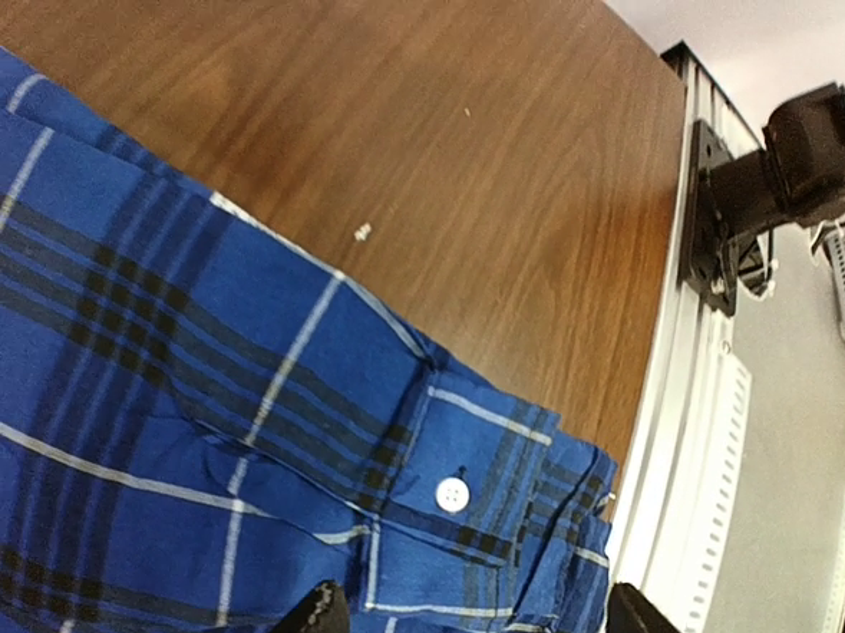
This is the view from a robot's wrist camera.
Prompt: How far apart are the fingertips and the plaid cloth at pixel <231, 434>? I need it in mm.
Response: About 97 mm.

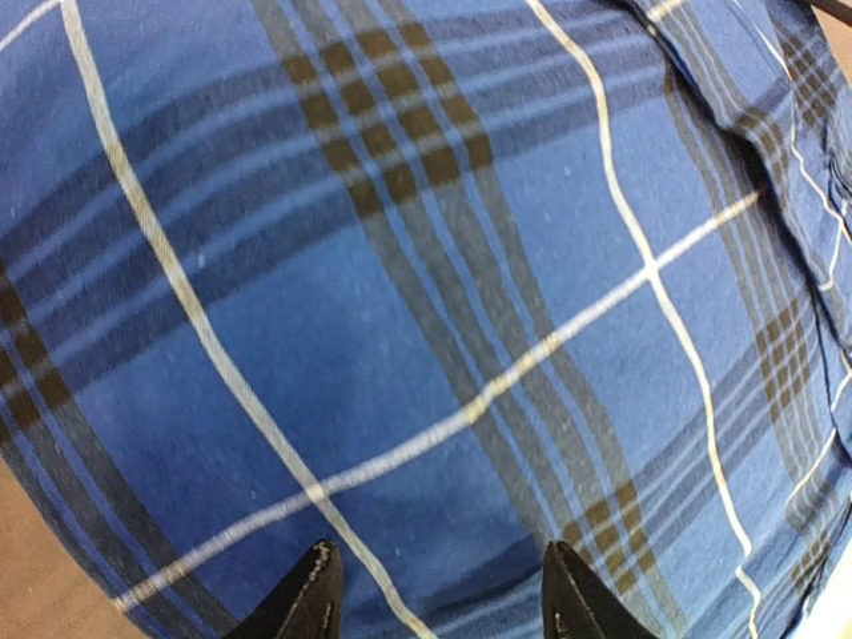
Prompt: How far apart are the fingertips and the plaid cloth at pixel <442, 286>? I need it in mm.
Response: About 62 mm.

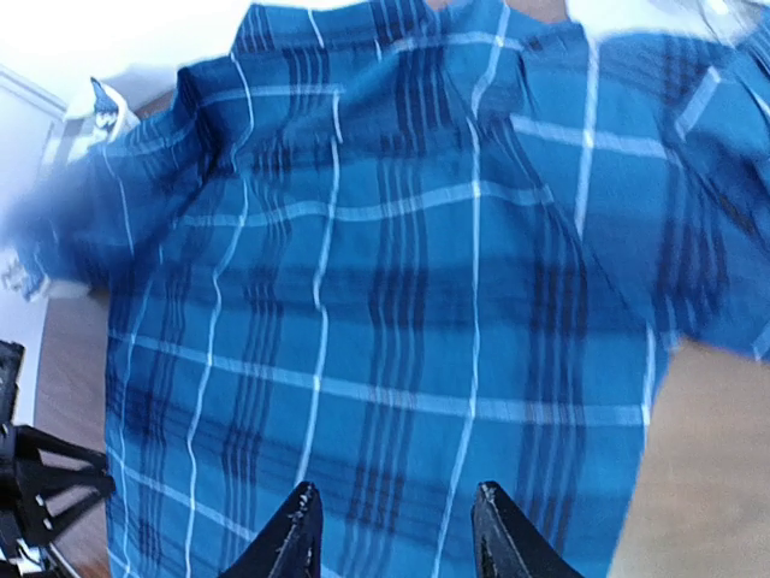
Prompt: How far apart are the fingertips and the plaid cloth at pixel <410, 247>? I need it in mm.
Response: About 176 mm.

